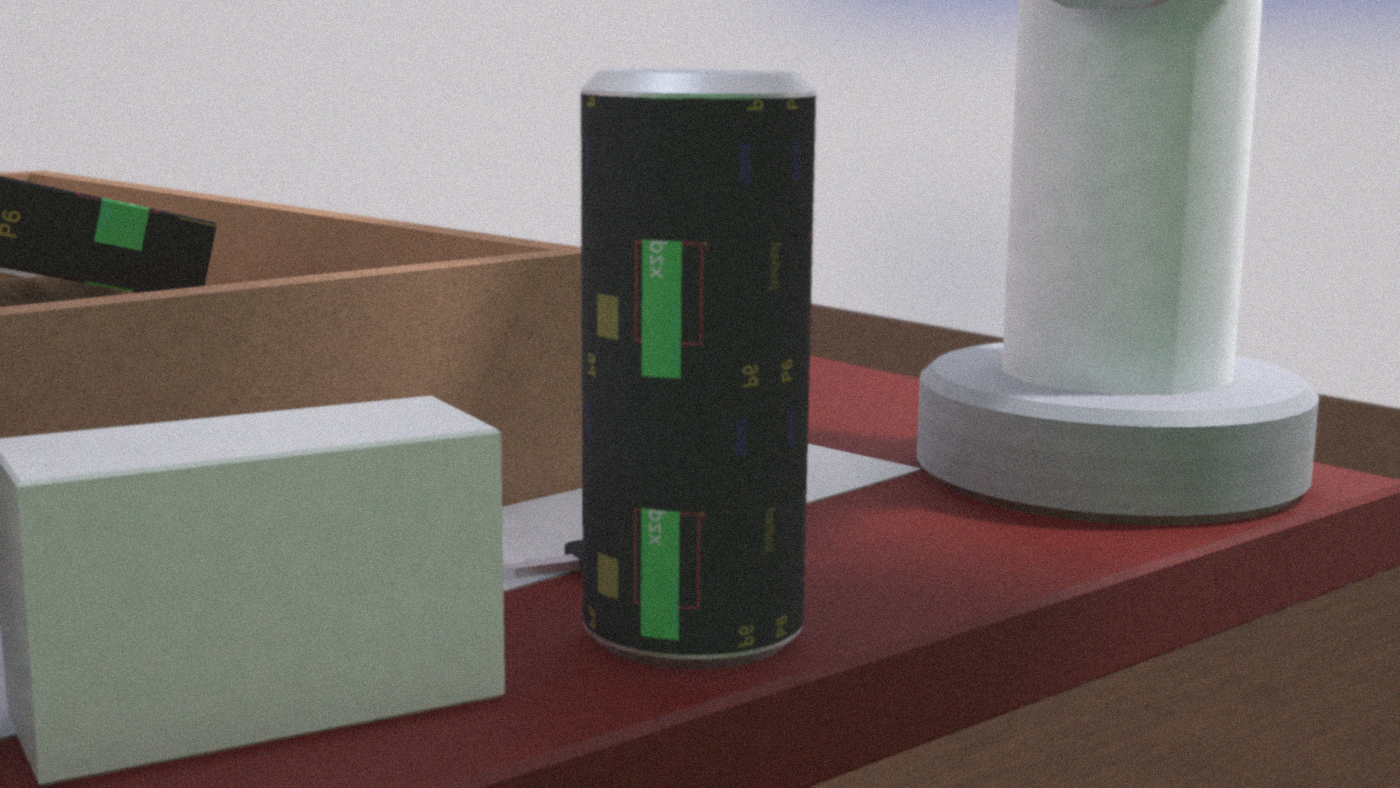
Input: Work out how far the block near (x=246, y=579) is from the camera's viewpoint.
Output: 13.3 inches
Input: Along the viewing direction, how far away is the surface at (x=624, y=619)?
Output: 15.4 inches
Input: What is the true 3D distance from the can near (x=695, y=361) to the block near (x=246, y=579)?
Output: 4.1 inches
Input: Depth-wise, which is further back, the surface at (x=1224, y=113) or the surface at (x=794, y=509)?
Output: the surface at (x=1224, y=113)
Input: Are the camera and the can near (x=695, y=361) separated by more than 20 inches? (yes/no)
Output: no
Input: What distance separates the surface at (x=276, y=440) from the camera?
Output: 13.7 inches
Input: From the surface at (x=199, y=664), how far is the surface at (x=1224, y=113)?
Output: 13.5 inches
